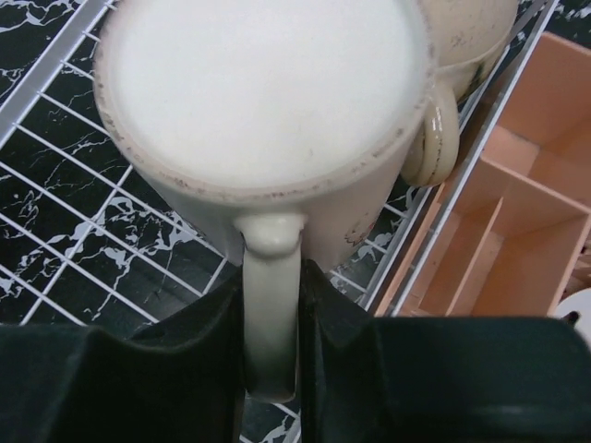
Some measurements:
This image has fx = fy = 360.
> In this picture, how far from the camera is the cream mug near (268, 114)? Tell me briefly.
The cream mug near (268, 114) appears at a camera distance of 10.0 cm.
